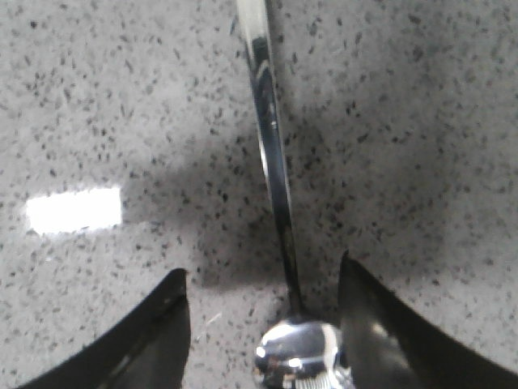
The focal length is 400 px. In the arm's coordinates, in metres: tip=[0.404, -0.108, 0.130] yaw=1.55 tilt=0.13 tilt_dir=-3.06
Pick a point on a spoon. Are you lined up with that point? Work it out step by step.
Spoon: at (299, 354)
Spot straight below the gripper: (266, 265)
Gap right in the picture ≈ 0.012 m
Gap up in the picture ≈ -0.033 m
Picture right, in the arm's axes = (cos(yaw), sin(yaw)) = (cos(1.55), sin(1.55)) = (0.021, 1.000)
Picture up, in the arm's axes = (-sin(yaw), cos(yaw)) = (-1.000, 0.021)
Move = gap right × picture right + gap up × picture up = 0.012 × (0.021, 1.000) + (-0.033) × (-1.000, 0.021) = (0.033, 0.011) m
Goal = tip + move = (0.404, -0.108) + (0.033, 0.011) = (0.437, -0.097) m
Length of the move = √(0.033² + 0.011²) = 0.035 m
Lined up (within 0.02 m)? 0.035 ≥ 0.02, so no
